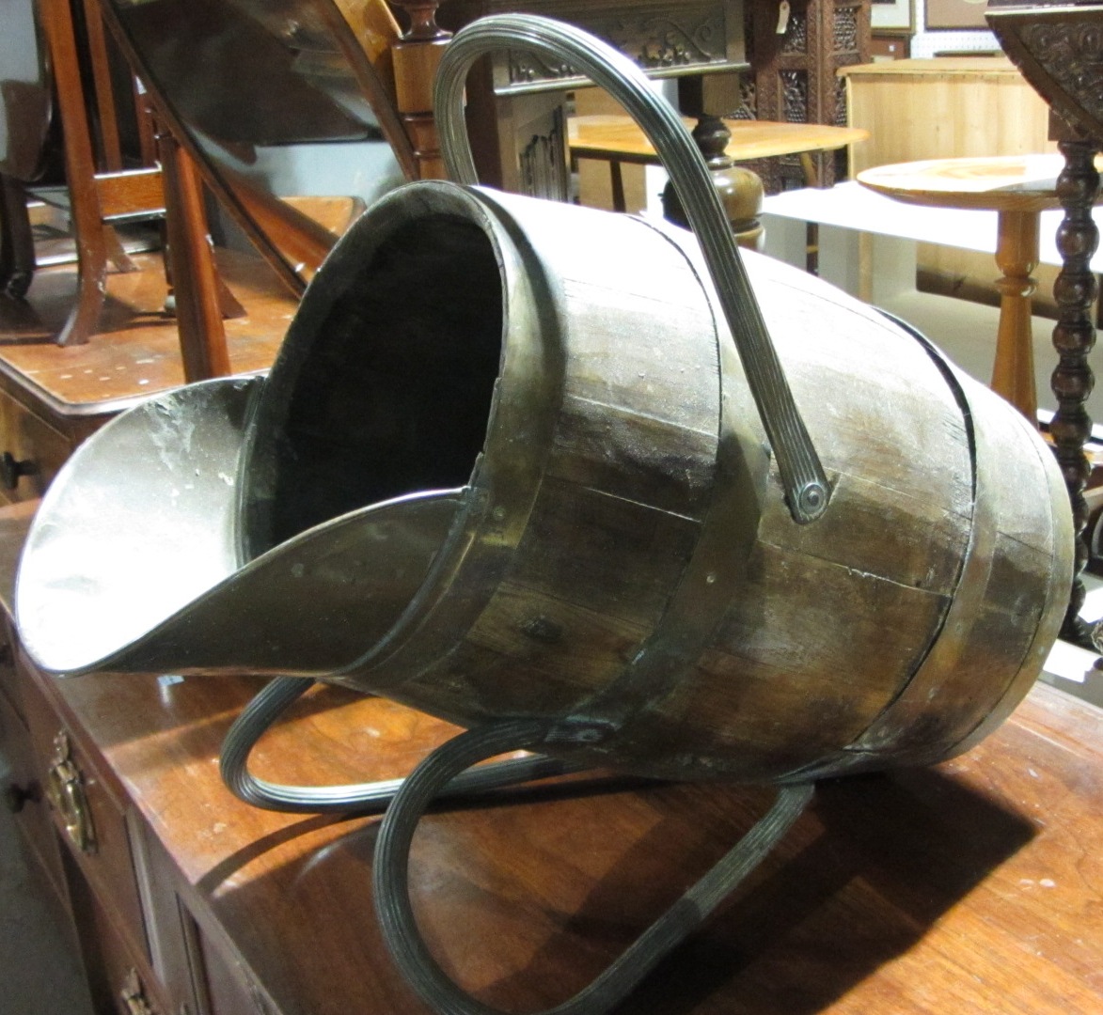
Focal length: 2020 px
Query: Teleop here, how wide is the coopered wooden coal bucket @ 574,503 so I can set the jaws?
a. 10 inches
b. 3 inches
c. 6 inches
d. 2 inches
Result: a. 10 inches
Query: Checking: how far is the reeded brass swing handle @ 689,195 from my camera right now?
a. 18 inches
b. 37 inches
c. 25 inches
Result: b. 37 inches
Query: Looking at this photo, what's the depth of the coopered wooden coal bucket @ 574,503?
a. 23 inches
b. 37 inches
c. 60 inches
Result: b. 37 inches
